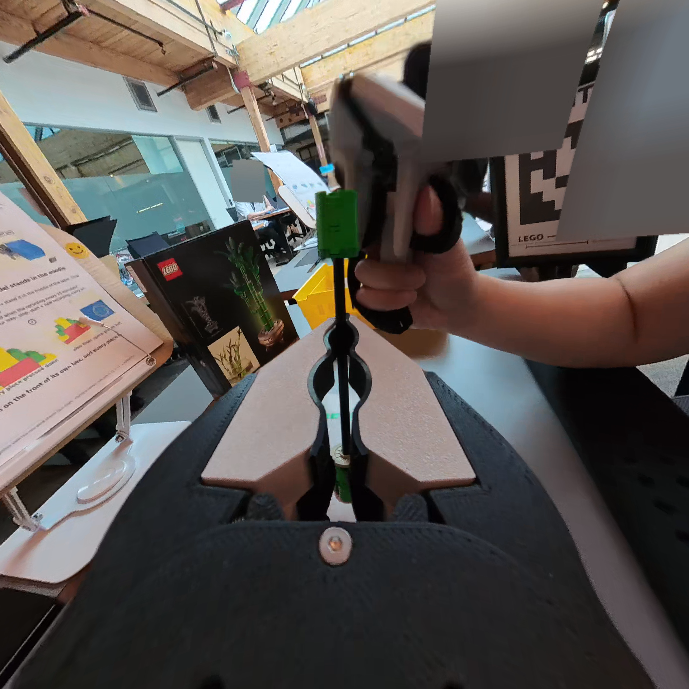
The nearer to the camera, of the point at (45, 64) and the point at (650, 615), is the point at (650, 615).
The distance between the lens and the point at (385, 235) is 19.1 cm.
The vector from the point at (587, 336) to the point at (650, 615) has a length of 21.9 cm.
The point at (148, 245) is at a depth of 299.7 cm.
The point at (368, 162) is at a depth of 14.1 cm.
Depth comparison of the point at (197, 35) and the point at (587, 336): the farther is the point at (197, 35).
